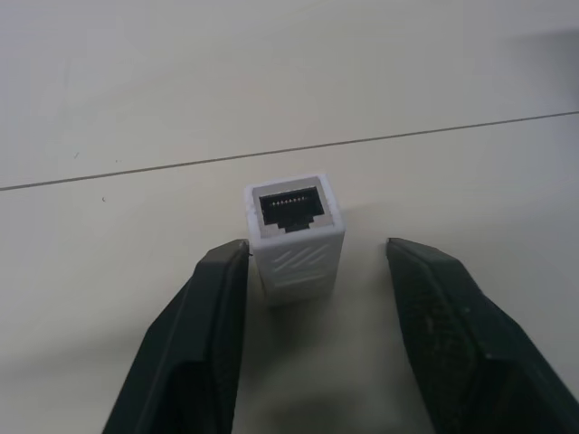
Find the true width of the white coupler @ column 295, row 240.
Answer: around 2.1 cm
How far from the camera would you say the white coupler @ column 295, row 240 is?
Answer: around 8.1 cm
